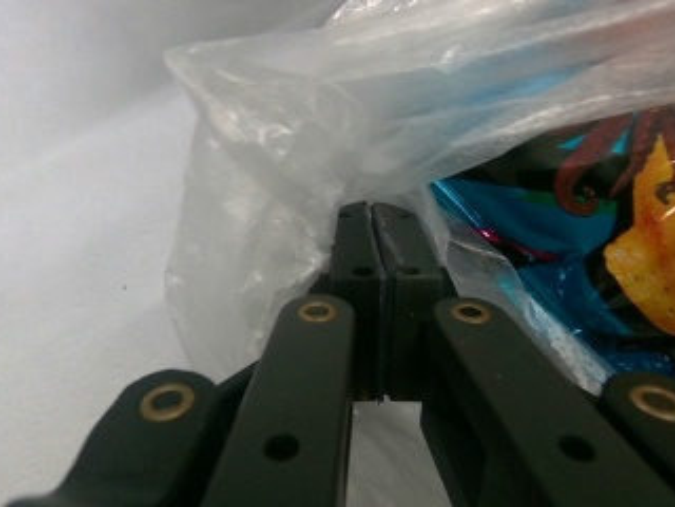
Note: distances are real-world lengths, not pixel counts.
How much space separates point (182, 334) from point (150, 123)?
0.061 m

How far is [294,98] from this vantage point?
0.367ft

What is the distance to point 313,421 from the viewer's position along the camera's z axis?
0.054 m

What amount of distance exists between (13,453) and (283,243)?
0.076m

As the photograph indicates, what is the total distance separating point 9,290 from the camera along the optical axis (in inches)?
4.38

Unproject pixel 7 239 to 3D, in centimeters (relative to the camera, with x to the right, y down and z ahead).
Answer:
(-8.3, -0.3, 11.5)

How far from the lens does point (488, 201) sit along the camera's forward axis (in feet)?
0.308

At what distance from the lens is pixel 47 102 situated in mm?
126

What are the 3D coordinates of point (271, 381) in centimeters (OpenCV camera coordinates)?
(-0.9, 1.7, 6.1)

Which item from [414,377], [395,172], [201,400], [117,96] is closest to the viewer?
[201,400]

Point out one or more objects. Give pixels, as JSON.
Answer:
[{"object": "clear film", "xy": [294, 138]}]

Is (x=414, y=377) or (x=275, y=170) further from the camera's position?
(x=275, y=170)

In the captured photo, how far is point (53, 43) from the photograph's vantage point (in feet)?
0.432

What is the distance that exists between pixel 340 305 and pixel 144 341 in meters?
0.058

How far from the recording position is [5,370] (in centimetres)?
10.6

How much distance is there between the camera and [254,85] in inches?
4.55

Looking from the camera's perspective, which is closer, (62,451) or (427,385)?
(427,385)

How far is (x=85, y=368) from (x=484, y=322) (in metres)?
0.091
